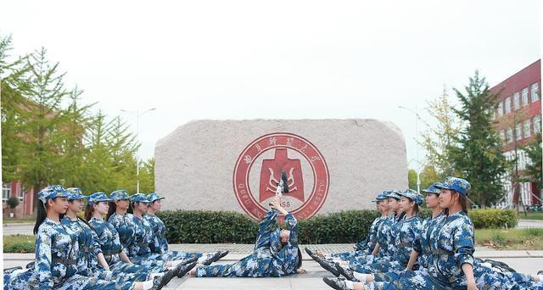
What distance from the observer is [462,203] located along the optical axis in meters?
5.11

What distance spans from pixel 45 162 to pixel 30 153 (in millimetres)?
802

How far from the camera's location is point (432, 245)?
5.20 meters

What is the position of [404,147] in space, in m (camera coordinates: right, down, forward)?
(3.51, 0.06, 14.85)

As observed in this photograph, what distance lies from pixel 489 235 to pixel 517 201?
2107cm

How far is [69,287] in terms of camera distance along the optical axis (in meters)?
5.20

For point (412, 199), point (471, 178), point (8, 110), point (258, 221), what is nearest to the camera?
point (412, 199)

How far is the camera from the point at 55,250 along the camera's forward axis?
200 inches

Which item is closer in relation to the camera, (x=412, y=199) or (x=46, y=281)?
(x=46, y=281)

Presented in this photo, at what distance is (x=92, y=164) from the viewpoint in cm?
3006

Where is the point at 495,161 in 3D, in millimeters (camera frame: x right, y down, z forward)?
(11471, 846, 28688)

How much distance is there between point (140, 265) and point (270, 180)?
7.46 m

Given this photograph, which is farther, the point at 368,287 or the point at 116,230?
the point at 116,230

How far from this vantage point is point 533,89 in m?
39.9

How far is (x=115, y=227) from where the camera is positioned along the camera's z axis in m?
7.69

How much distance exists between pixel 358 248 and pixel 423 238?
168 inches

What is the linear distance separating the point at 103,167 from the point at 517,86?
30657mm

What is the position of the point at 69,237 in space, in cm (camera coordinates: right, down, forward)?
(-186, 85, 516)

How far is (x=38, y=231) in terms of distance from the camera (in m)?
5.08

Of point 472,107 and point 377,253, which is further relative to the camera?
point 472,107

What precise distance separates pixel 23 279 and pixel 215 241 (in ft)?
29.1

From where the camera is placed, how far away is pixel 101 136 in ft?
118

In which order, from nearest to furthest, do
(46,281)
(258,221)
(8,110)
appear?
(46,281) → (258,221) → (8,110)
